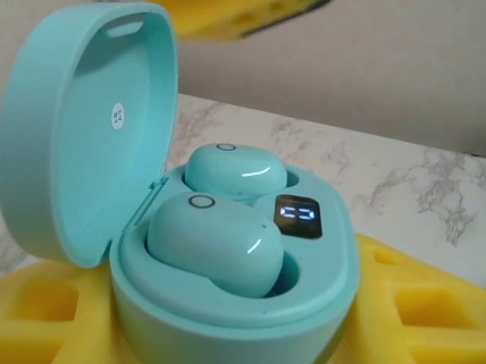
(1) Give an estimate of the overall length of the earbud at column 212, row 237.
Solution: 0.020 m
(2) Distance of the light blue charging case at column 89, row 109 relative to the earbud at column 212, row 237?
Solution: 0.031 m
(3) Not the length, the width: how wide is the earbud at column 212, row 237?
Solution: 0.012 m
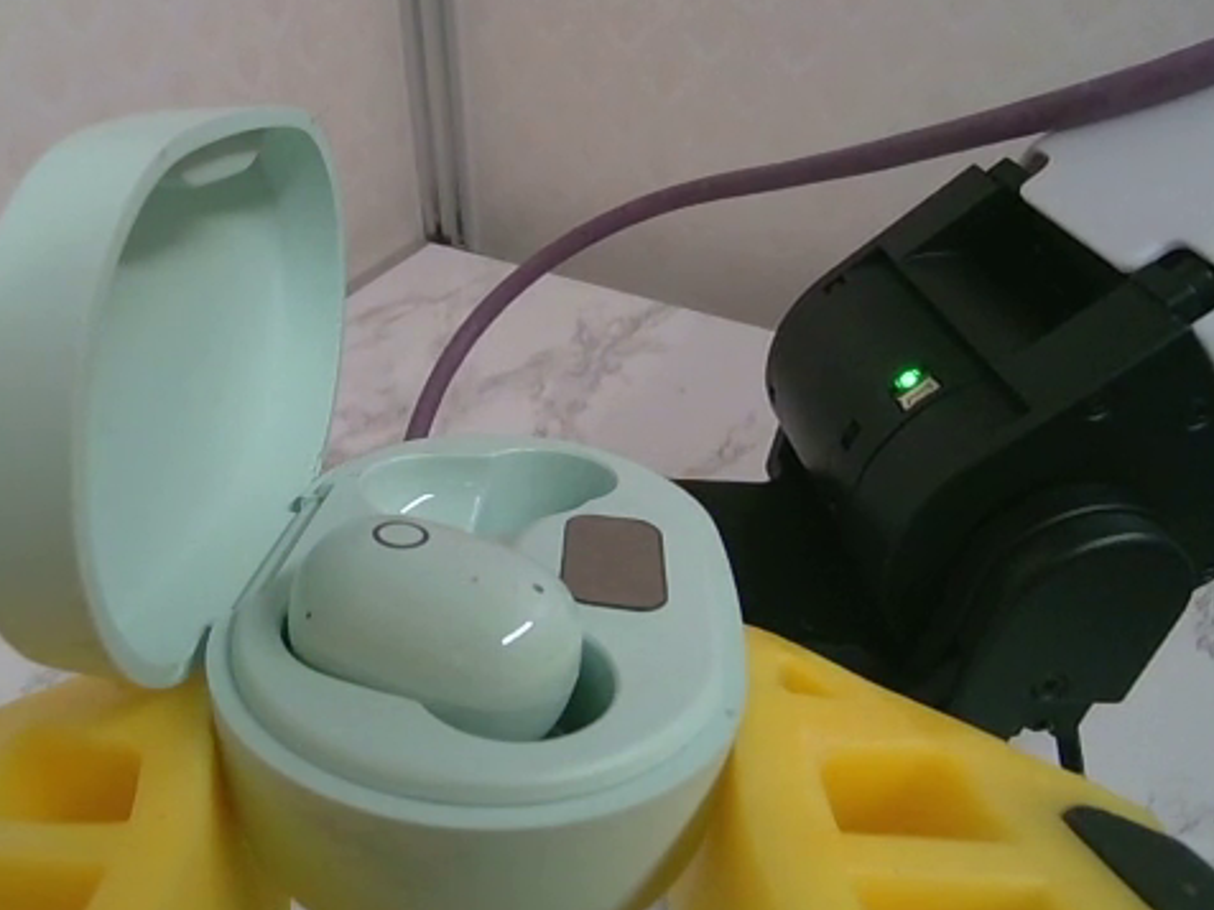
(4) Give an estimate of the overall length of the seated earbud at column 432, row 615.
Solution: 0.021 m
(5) Distance of the seated earbud at column 432, row 615 relative to the charging case at column 154, row 330?
Solution: 0.034 m
(6) Not the length, the width: how wide is the seated earbud at column 432, row 615?
Solution: 0.012 m
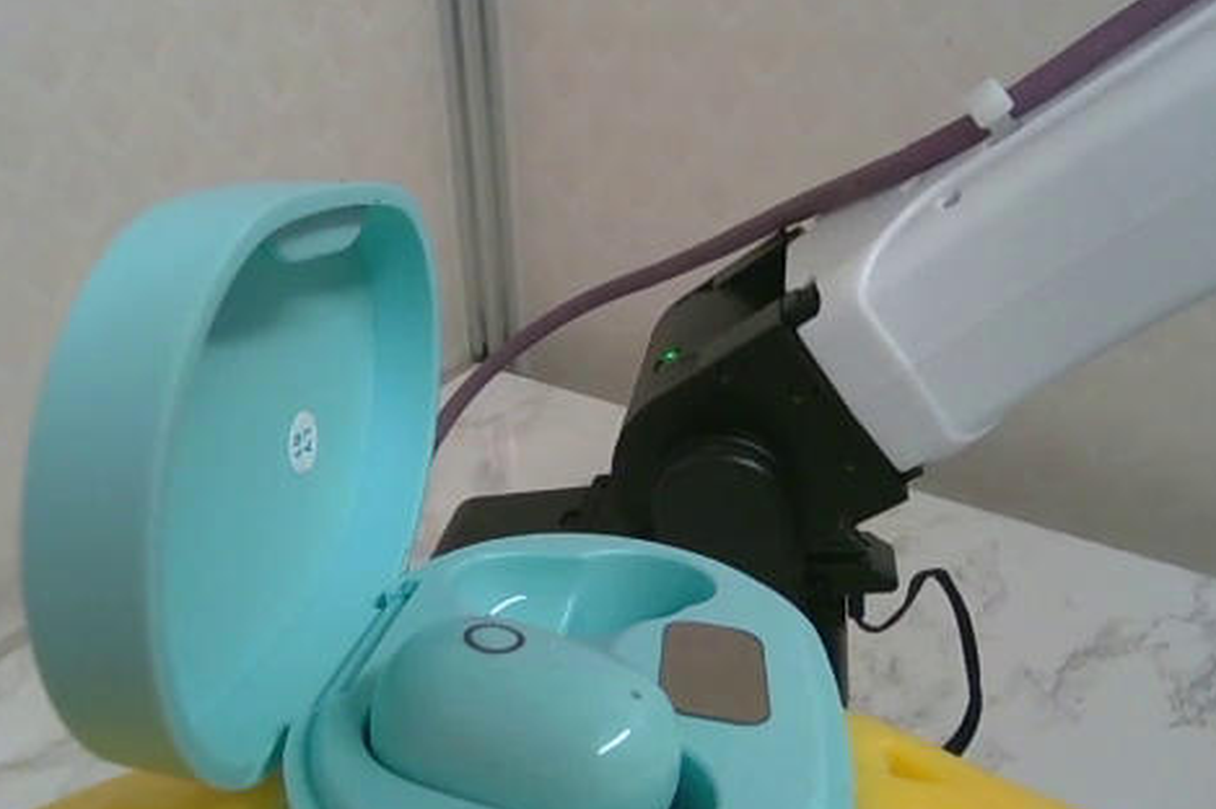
(7) Distance of the mint-teal rounded plastic charging case at column 232, row 452 relative to the earbud at column 501, row 714?
Solution: 0.031 m
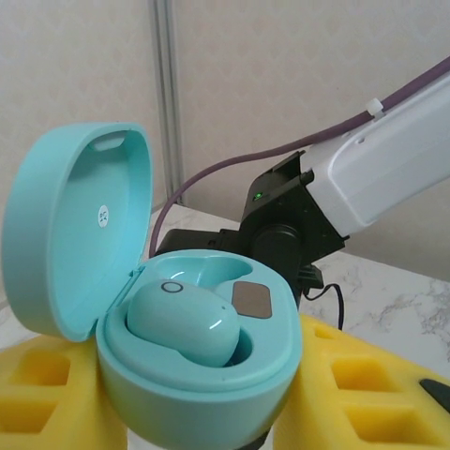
(8) Distance of the earbud at column 185, row 318 relative to the turquoise charging case at column 77, row 219?
Solution: 0.031 m
